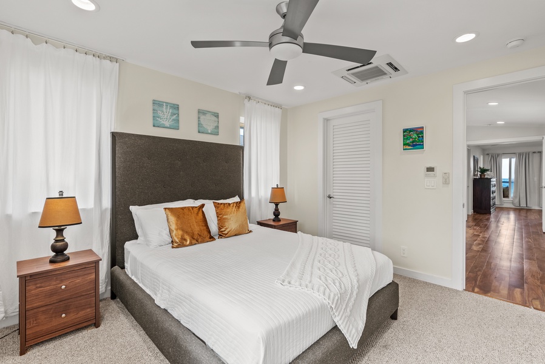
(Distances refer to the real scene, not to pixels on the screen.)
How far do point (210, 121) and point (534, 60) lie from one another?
356 centimetres

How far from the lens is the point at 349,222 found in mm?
4062

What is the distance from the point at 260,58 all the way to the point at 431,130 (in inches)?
86.4

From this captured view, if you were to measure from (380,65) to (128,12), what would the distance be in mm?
2466

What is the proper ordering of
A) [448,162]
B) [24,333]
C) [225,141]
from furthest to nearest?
1. [225,141]
2. [448,162]
3. [24,333]

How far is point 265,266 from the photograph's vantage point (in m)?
1.96

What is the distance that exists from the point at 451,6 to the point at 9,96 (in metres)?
3.52

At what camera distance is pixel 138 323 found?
2082 millimetres

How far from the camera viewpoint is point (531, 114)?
5203mm

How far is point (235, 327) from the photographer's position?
49.9 inches

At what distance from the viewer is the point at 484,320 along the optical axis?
2320 mm

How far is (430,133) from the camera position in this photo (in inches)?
125

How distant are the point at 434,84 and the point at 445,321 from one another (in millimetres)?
2567

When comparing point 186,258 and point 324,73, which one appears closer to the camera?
point 186,258

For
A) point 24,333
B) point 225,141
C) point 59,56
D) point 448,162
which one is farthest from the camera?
point 225,141

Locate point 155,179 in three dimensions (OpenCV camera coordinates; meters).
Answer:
(-1.30, -0.02, 2.91)

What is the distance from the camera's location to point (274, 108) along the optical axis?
172 inches

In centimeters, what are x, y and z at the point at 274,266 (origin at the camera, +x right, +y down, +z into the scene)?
(1, 63, 196)

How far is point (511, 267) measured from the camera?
3.63 metres

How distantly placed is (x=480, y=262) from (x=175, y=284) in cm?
427

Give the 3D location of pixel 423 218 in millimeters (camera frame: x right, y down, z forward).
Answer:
(1869, 446, 3236)

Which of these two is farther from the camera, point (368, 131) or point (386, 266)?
point (368, 131)

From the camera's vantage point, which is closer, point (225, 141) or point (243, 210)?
point (243, 210)
